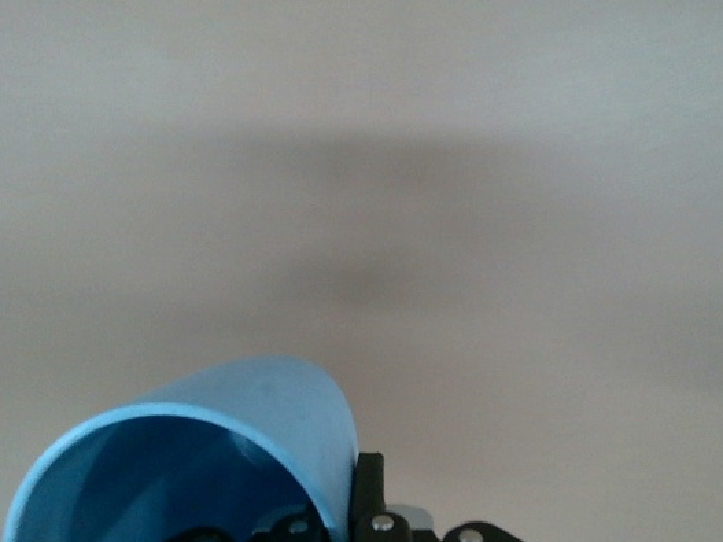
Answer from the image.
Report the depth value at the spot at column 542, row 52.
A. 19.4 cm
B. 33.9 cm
B

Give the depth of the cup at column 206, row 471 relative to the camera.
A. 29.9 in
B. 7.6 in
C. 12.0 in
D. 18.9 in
B

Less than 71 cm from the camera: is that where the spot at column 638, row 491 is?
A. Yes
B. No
A

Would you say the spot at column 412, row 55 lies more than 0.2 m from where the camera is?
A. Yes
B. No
A

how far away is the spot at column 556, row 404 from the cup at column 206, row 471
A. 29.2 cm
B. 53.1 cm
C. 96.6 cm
A

